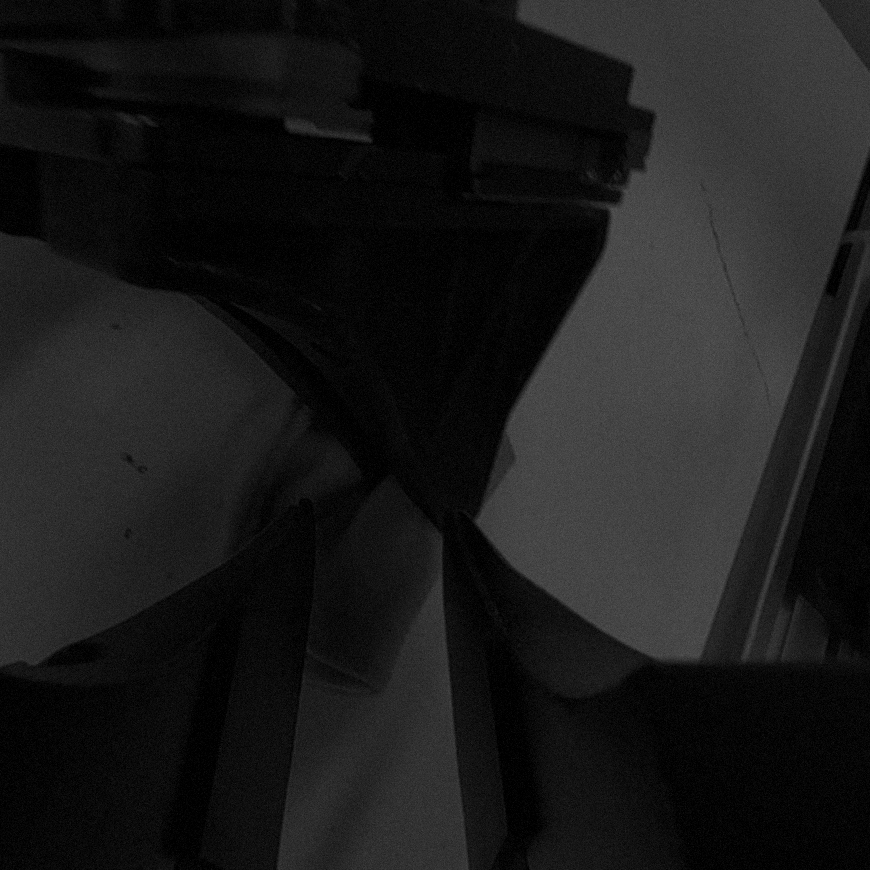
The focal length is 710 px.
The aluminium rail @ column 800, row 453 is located 22.4 centimetres from the end effector's fingertips.
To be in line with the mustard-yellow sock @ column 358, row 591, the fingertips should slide 0.5 centimetres to the left.
